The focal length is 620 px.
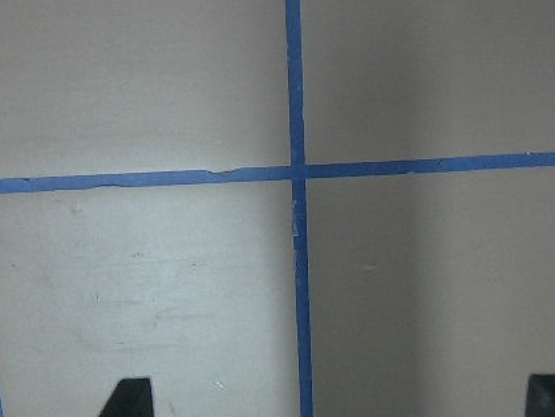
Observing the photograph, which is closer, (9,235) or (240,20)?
(240,20)

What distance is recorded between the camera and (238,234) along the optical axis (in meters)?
0.45

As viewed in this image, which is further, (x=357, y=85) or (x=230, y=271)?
(x=230, y=271)

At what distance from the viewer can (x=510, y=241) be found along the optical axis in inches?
17.74

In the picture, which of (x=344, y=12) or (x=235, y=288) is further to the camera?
(x=235, y=288)

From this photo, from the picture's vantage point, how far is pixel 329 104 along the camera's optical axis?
1.403 feet

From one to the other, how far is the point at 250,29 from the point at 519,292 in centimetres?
27.3

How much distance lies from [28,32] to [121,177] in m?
0.11

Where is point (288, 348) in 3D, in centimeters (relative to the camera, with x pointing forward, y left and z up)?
(46.8, -0.9, -10.7)

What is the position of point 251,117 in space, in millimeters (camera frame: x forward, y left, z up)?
(429, 18, 62)

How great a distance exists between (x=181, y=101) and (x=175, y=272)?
12.3cm

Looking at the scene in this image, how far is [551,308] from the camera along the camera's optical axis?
0.46m

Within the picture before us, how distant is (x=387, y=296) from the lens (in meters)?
0.46

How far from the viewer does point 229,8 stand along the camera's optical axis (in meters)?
0.41

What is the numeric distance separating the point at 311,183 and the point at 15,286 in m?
0.23

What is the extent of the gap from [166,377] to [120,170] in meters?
0.16

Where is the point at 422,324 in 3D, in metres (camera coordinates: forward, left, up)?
(0.465, -0.110, -0.088)

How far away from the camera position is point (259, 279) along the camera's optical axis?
0.46m

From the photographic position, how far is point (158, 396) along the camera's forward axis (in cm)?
47.6

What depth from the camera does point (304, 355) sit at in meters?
0.47

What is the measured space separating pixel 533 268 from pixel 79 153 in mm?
337
